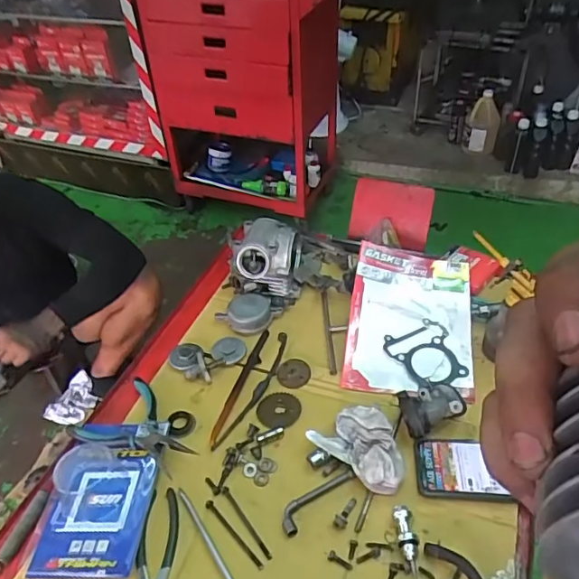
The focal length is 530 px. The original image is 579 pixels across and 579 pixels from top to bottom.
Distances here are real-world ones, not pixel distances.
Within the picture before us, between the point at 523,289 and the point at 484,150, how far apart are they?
1.967 meters

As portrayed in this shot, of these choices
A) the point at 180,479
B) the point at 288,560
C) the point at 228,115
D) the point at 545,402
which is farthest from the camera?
the point at 228,115

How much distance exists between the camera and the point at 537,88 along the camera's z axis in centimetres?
252.7

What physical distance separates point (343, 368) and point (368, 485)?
7.74 inches

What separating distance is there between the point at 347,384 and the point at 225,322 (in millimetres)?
243

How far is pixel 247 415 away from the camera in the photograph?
0.755 meters

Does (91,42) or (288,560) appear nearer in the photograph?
(288,560)

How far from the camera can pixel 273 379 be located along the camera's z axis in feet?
2.647

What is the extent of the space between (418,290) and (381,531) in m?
0.407

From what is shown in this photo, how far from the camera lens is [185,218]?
238.3cm

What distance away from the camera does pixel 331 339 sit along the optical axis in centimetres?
86.2

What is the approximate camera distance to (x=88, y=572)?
0.599 m

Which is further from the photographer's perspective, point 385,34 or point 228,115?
point 385,34

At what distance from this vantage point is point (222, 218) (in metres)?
2.395

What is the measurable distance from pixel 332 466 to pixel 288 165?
1.872 m

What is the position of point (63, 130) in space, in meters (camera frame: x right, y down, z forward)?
(-1.047, -0.737, 2.485)

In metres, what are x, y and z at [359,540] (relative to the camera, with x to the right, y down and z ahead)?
(0.081, 0.292, 0.618)

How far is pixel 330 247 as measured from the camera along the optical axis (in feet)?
3.362

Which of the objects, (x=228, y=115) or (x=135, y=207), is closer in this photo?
(x=228, y=115)

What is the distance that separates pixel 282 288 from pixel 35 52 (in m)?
2.044

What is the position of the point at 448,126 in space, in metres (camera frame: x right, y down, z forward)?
(0.764, -0.781, 2.568)

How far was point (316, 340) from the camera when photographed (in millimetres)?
866

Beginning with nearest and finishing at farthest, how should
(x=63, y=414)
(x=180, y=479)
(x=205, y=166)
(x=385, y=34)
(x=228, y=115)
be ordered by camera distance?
(x=180, y=479) < (x=63, y=414) < (x=228, y=115) < (x=205, y=166) < (x=385, y=34)
